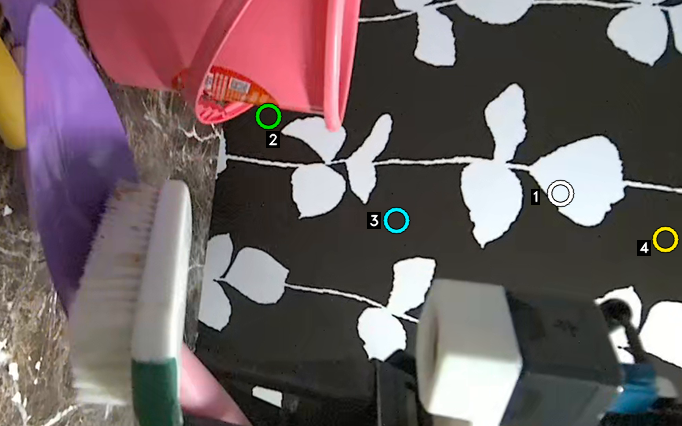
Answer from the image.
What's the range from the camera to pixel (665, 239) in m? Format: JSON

{"answer_m": 0.801}

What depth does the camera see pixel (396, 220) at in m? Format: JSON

{"answer_m": 0.813}

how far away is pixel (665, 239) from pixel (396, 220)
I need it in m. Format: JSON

{"answer_m": 0.307}

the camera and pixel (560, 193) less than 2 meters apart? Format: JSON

{"answer": true}

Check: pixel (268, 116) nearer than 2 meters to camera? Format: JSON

{"answer": true}

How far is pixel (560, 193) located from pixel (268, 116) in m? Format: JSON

{"answer_m": 0.398}

